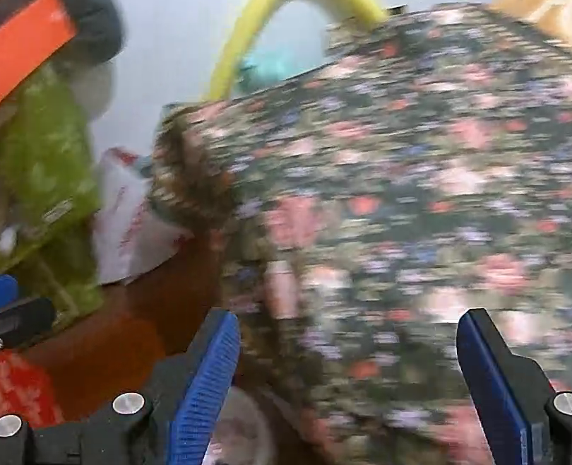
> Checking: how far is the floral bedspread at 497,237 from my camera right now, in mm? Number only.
403
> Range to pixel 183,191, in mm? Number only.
663
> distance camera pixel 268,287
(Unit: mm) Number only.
438
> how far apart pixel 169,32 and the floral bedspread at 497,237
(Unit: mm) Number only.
963
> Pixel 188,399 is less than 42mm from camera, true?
Nope
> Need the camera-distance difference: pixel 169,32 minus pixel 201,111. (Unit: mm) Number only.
416
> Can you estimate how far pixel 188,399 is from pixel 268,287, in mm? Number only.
353
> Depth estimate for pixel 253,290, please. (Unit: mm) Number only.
464
